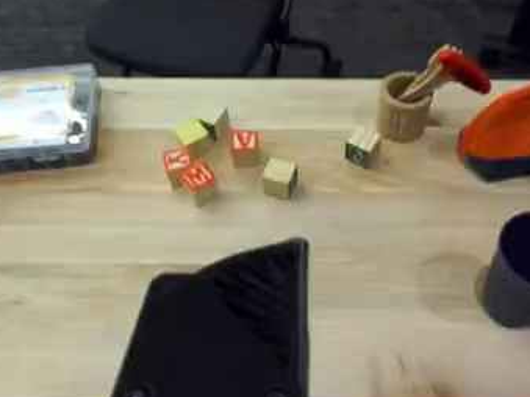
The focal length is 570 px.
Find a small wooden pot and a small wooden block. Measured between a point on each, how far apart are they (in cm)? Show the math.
Small wooden pot: pixel (402, 116), depth ≈ 63.5 cm
Small wooden block: pixel (280, 171), depth ≈ 60.7 cm
Offset in the image plane ≈ 14.8 cm
Depth offset = 63.5 - 60.7 = 2.8 cm
Total distance = √(offset in the image plane² + depth offset²) = √(14.8² + 2.8²) = 15.1 cm
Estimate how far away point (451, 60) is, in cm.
57.5
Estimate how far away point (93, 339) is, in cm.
53.2
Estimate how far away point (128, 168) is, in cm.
64.9
